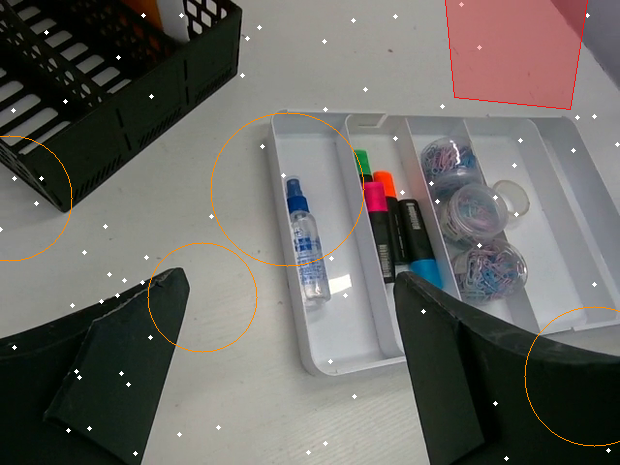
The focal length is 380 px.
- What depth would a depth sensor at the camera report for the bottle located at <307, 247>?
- approximately 0.362 metres
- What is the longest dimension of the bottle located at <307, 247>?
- approximately 0.130 metres
